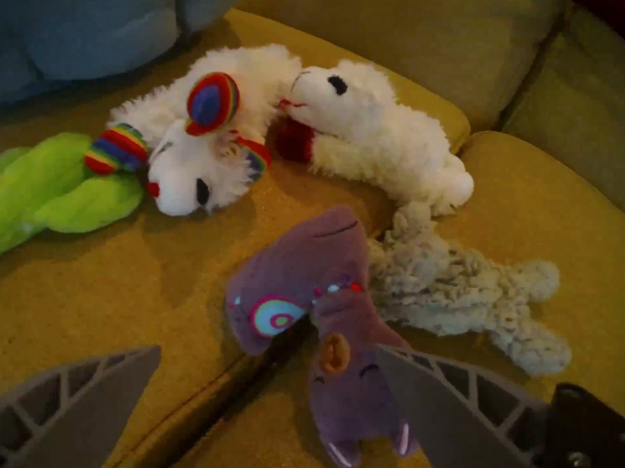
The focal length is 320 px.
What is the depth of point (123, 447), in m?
0.143
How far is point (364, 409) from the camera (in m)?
0.115
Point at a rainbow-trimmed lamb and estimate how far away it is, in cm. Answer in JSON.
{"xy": [191, 169], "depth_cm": 16.3}
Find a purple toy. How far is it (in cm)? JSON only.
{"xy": [308, 287], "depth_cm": 13.7}
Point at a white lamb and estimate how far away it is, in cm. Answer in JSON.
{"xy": [367, 138], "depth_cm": 20.9}
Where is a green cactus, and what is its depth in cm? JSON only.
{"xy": [37, 200], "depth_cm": 15.0}
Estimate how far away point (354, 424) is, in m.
0.116
